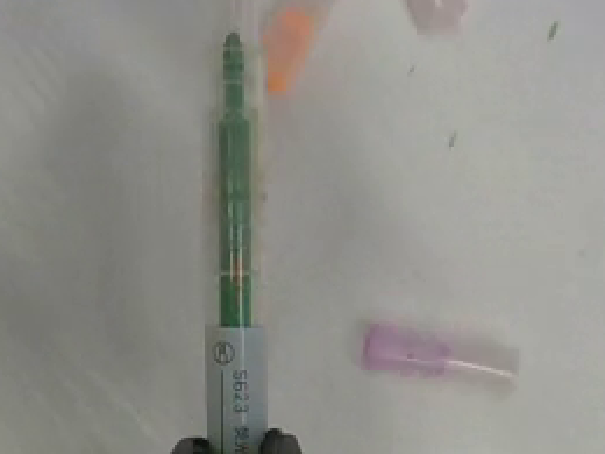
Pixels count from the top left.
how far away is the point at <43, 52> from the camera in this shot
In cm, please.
about 24.6 cm
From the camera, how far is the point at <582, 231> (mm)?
about 252 mm
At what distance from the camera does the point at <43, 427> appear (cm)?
about 22.4 cm
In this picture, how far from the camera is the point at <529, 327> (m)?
about 0.244 m
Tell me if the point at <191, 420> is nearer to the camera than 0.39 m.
yes
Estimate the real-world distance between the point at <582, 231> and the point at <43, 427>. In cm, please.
about 15.1 cm
